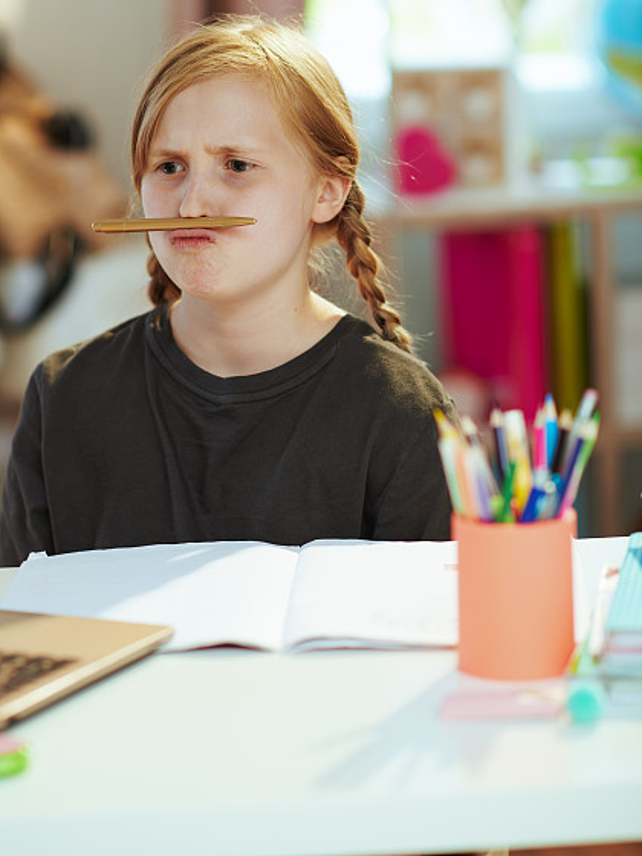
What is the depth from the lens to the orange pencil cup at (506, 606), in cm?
176.8
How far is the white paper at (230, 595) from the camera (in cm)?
190.6
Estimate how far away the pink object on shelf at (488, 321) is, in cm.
395.5
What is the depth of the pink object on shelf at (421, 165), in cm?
373.1
